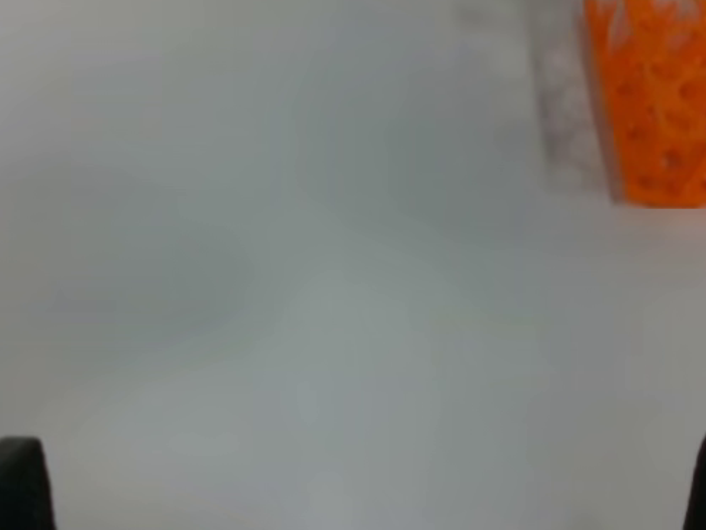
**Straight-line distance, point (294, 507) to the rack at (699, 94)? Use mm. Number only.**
301

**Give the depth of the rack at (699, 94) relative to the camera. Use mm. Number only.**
465

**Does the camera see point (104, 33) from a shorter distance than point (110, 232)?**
No.

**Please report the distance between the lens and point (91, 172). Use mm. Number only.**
463

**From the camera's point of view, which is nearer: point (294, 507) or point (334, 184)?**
point (294, 507)

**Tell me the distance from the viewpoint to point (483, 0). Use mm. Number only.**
573

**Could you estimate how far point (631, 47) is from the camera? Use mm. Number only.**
512

